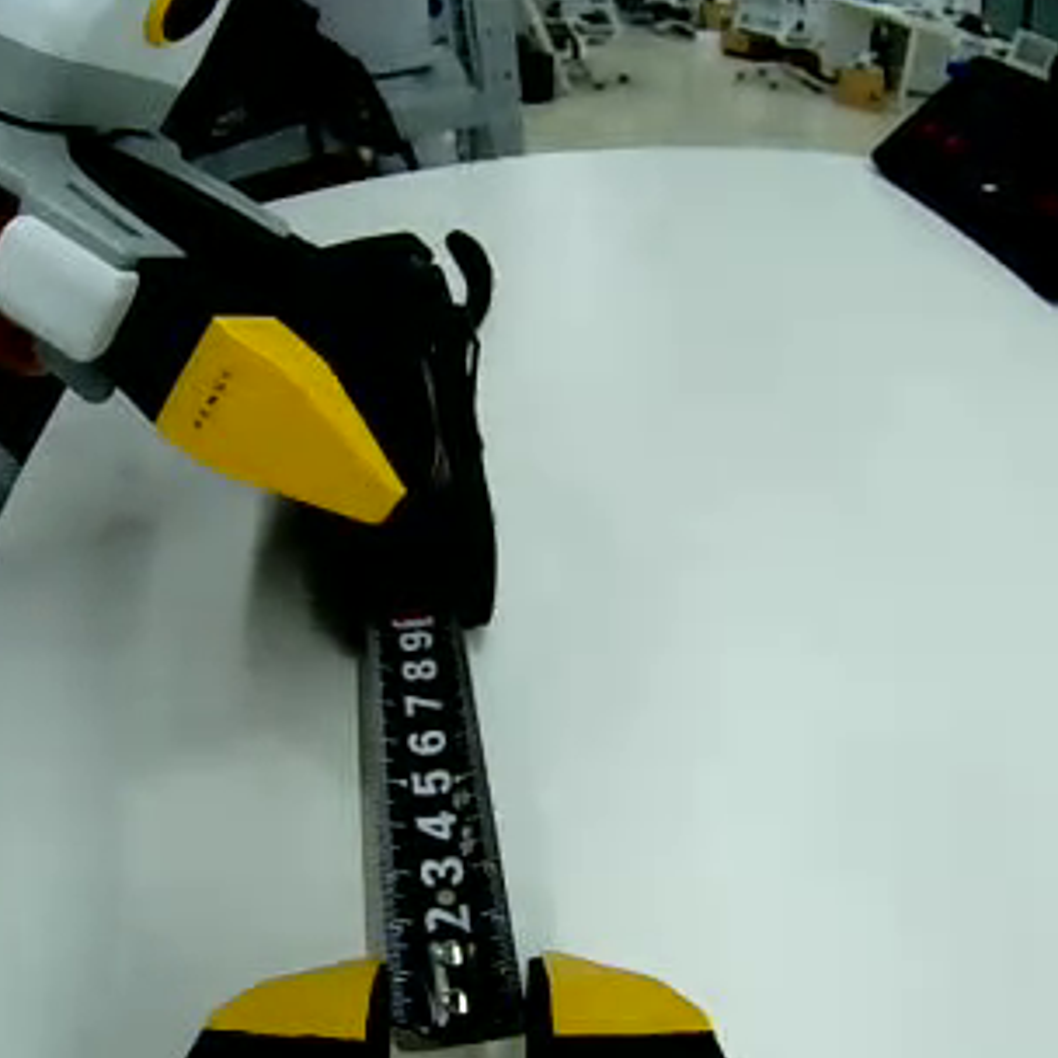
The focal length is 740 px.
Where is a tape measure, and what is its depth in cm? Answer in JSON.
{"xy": [443, 944], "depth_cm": 11.3}
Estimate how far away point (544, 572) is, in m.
0.200
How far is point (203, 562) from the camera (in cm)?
21.9
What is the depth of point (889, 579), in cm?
18.6
